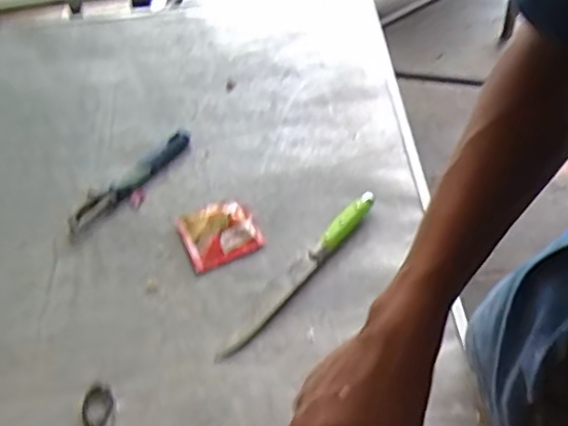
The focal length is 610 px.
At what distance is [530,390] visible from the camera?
0.416 metres

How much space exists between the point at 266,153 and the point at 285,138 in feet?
0.124

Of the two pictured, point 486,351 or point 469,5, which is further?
point 469,5

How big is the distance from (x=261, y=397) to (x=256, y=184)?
0.877 feet

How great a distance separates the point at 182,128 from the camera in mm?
787

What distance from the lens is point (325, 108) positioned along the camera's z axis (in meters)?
0.808

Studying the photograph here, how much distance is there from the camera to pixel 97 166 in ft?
2.465

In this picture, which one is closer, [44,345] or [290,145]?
[44,345]

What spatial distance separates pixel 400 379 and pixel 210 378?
0.257 metres

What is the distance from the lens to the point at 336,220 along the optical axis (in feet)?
2.195

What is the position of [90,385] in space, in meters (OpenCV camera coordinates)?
(-0.182, 0.162, 0.578)

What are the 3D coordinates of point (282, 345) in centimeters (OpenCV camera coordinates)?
(-0.2, 12.9, 59.4)

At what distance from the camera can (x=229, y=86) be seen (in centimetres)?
84.5

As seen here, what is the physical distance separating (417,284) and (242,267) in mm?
323

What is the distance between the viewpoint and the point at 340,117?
0.796m

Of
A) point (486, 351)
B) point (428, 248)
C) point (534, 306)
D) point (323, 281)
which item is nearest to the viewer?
point (428, 248)

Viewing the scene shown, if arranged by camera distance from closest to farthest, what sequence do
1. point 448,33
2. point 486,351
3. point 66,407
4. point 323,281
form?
point 486,351 < point 66,407 < point 323,281 < point 448,33

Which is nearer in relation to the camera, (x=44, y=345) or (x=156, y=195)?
(x=44, y=345)

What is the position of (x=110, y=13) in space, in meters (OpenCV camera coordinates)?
(-0.268, -0.308, 0.947)

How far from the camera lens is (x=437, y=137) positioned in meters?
1.860

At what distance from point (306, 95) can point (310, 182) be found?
0.518ft

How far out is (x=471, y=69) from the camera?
210.4 cm

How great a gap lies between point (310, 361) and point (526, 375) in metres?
0.218
